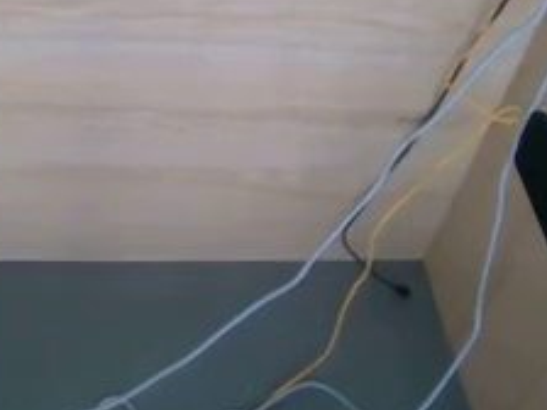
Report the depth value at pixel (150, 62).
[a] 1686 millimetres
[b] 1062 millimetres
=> b
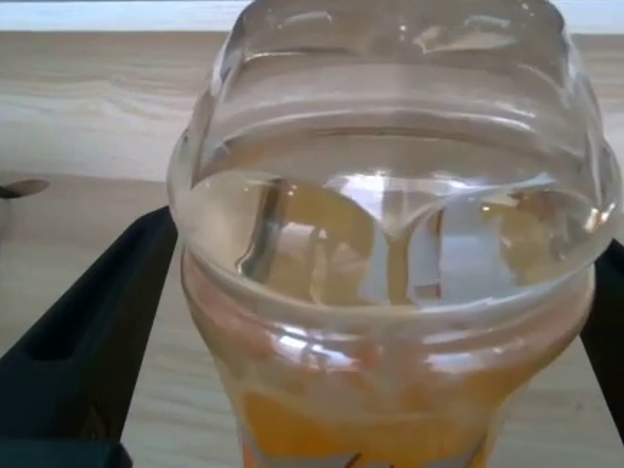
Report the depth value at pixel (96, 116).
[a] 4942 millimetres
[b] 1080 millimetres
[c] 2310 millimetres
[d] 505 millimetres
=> d
